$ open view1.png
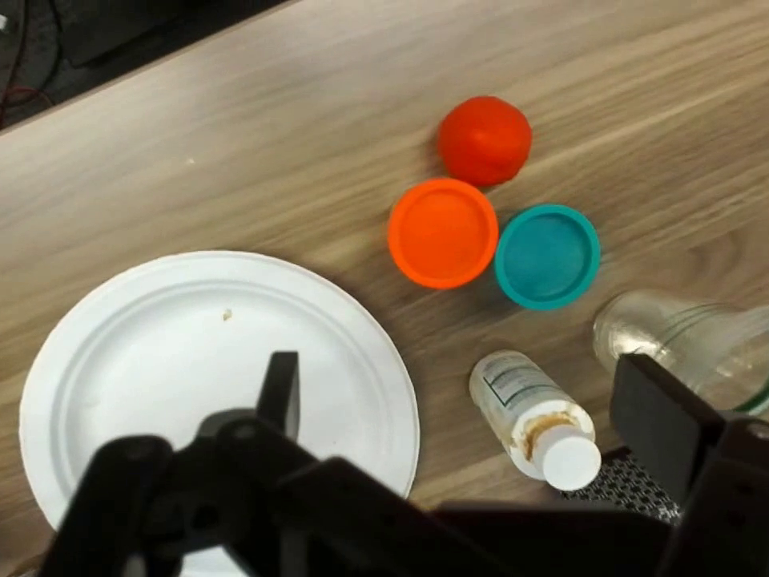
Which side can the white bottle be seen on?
right
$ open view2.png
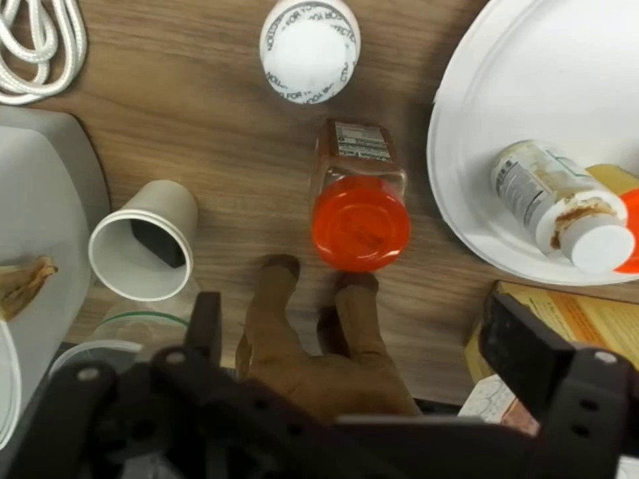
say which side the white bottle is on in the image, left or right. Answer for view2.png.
right
